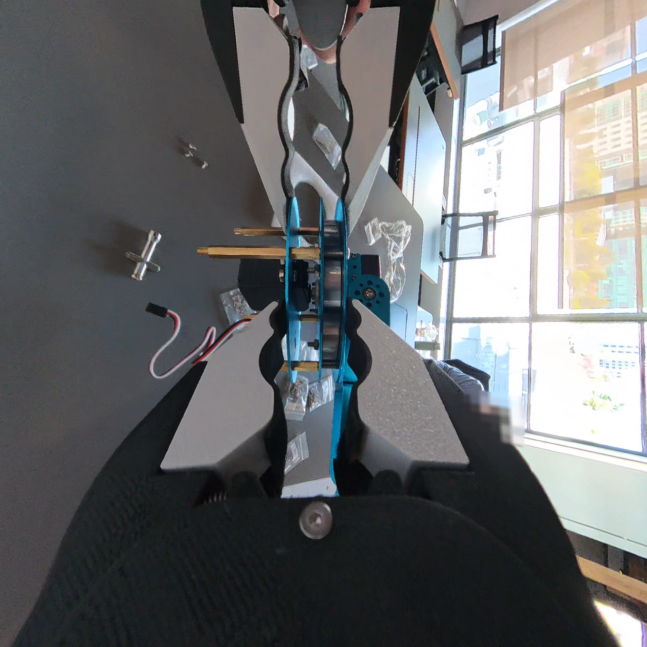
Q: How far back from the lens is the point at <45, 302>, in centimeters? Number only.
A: 20.0
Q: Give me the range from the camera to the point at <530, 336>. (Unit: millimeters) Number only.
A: 3024
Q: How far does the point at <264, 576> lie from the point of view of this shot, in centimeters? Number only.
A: 4.3
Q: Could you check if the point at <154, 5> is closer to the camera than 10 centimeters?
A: no
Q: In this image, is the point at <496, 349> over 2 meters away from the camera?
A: yes
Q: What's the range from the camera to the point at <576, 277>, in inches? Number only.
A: 112.7
